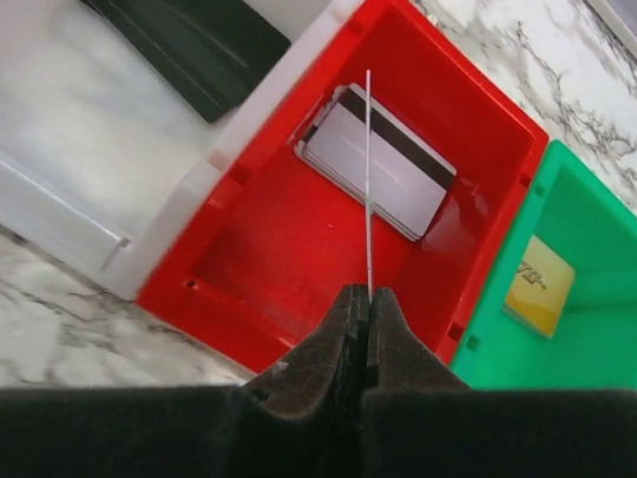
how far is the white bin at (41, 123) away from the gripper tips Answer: 18.9 centimeters.
